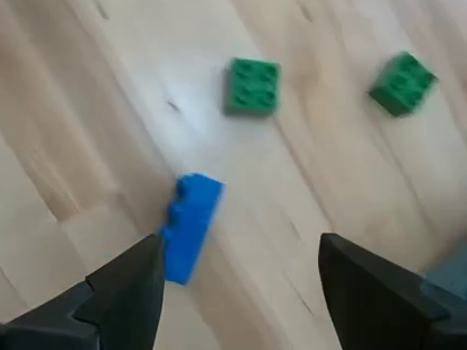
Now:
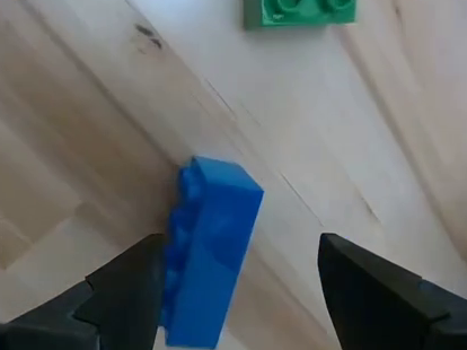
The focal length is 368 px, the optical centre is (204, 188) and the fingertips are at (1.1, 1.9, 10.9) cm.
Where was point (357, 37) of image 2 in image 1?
[284, 127]
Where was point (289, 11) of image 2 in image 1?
[243, 101]
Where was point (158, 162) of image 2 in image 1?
[166, 174]
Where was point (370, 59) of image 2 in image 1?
[292, 139]
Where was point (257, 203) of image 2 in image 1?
[220, 192]
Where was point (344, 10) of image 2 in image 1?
[271, 104]
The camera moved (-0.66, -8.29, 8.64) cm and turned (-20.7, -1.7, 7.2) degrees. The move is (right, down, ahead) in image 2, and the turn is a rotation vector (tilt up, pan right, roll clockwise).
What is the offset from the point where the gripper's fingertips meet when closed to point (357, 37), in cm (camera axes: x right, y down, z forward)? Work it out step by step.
Same point in image 1: (284, 127)
Lens distortion: small
Corrected for the turn = (284, 127) rotated by (20.7, 1.7, -7.2) degrees = (289, -39)
Parallax in y = -39 - 37 = -76 px
Pixels from centre = -39 - 188 = -227 px
Depth = (focal length * move down - pixels from centre * move ahead) / parallax = (368 * (-8.29) - (-227) * 8.64) / (-76) = (-3050.72 - (-1961.28)) / (-76) = -1089.44 / (-76) = 14.3 cm
Right of the camera = (x - centre x) * depth / focal length = (357 - 204) * 14.3 / 368 = 5.9 cm
Down from the camera = (y - centre y) * depth / focal length = (37 - 188) * 14.3 / 368 = -5.9 cm
From the fingertips = (right, down, depth) - fingertips = (5.9, -5.9, 14.3) - (1.1, 1.9, 10.9) = (4.8, -7.8, 3.4) cm
Between the fingers? no
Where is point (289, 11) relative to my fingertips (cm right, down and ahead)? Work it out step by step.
Same point in image 1: (243, 101)
Lens distortion: small
Corrected for the turn = (243, 101) rotated by (20.7, 1.7, -7.2) degrees = (239, -67)
Parallax in y = -67 - 11 = -78 px
Pixels from centre = -67 - 188 = -255 px
Depth = (focal length * move down - pixels from centre * move ahead) / parallax = (368 * (-8.29) - (-255) * 8.64) / (-78) = (-3050.72 - (-2203.2)) / (-78) = -847.52 / (-78) = 10.9 cm
Right of the camera = (x - centre x) * depth / focal length = (289 - 204) * 10.9 / 368 = 2.5 cm
Down from the camera = (y - centre y) * depth / focal length = (11 - 188) * 10.9 / 368 = -5.2 cm
From the fingertips = (right, down, depth) - fingertips = (2.5, -5.2, 10.9) - (1.1, 1.9, 10.9) = (1.4, -7.1, 0.0) cm
Between the fingers? no
